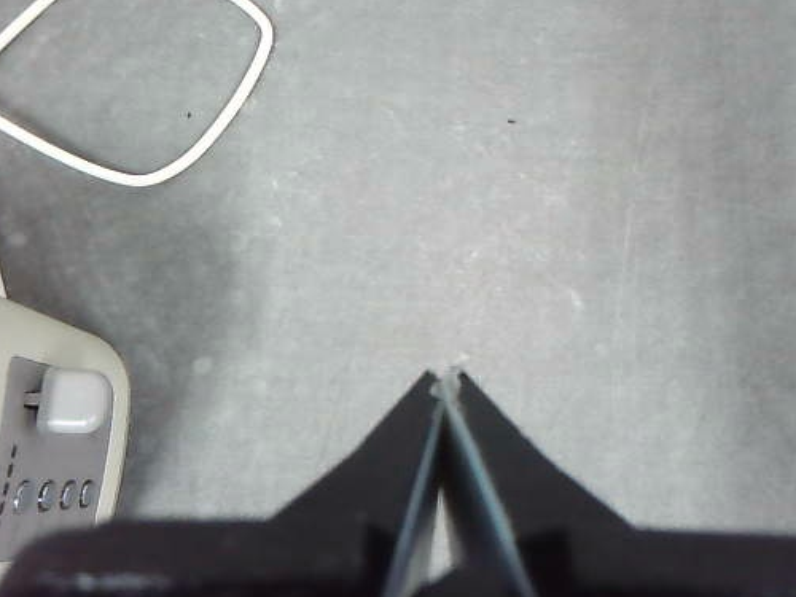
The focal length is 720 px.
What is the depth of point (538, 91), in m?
0.521
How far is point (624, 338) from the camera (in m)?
0.472
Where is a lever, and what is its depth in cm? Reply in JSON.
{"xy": [69, 400], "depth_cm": 31.0}
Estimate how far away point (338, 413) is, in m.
0.448
